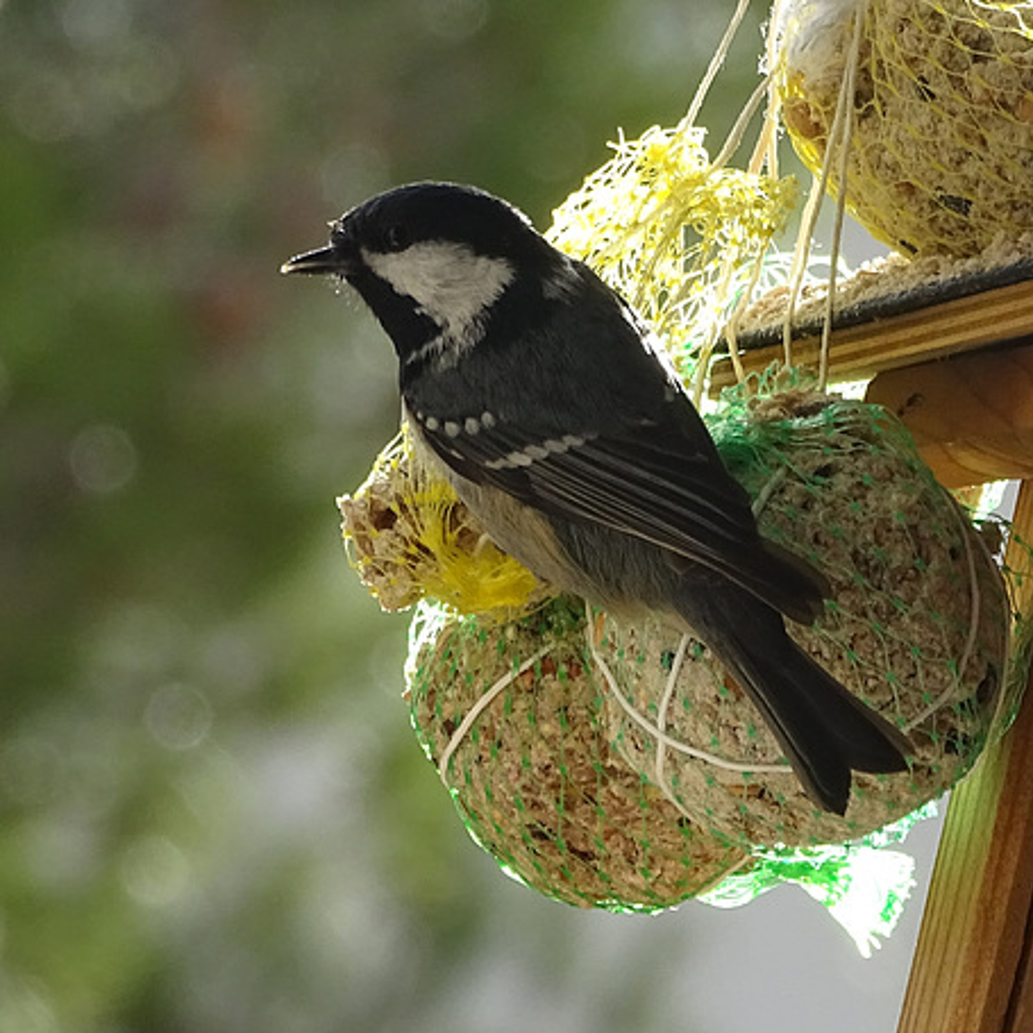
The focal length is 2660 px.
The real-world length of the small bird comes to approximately 103 millimetres.
